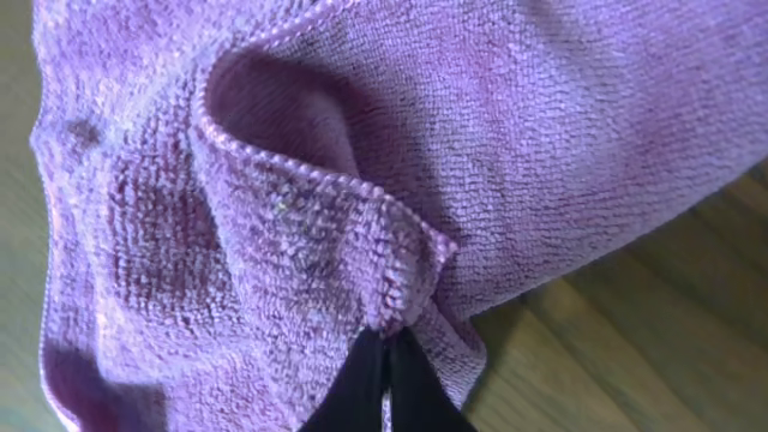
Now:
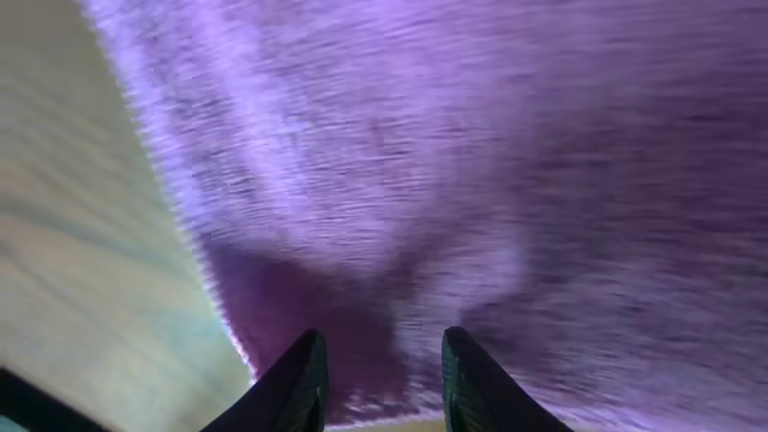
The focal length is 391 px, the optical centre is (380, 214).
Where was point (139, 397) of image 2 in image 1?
out of view
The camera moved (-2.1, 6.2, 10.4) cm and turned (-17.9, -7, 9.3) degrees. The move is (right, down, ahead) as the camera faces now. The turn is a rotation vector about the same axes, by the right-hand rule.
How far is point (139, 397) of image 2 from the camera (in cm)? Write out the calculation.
Match in image 1: out of view, so can't triangulate
Estimated depth ≈ 20.2 cm
